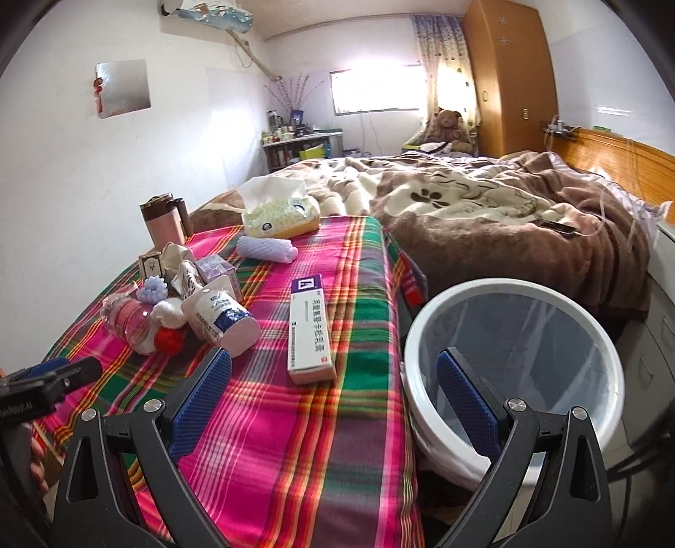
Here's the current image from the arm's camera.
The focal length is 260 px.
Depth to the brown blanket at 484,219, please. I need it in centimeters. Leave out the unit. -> 59.3
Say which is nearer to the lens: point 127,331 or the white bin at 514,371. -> point 127,331
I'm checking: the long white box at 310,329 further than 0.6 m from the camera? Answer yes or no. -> no
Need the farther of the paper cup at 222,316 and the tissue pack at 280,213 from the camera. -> tissue pack
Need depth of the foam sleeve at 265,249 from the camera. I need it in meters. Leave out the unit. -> 0.378
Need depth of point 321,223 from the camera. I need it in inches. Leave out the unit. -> 20.1
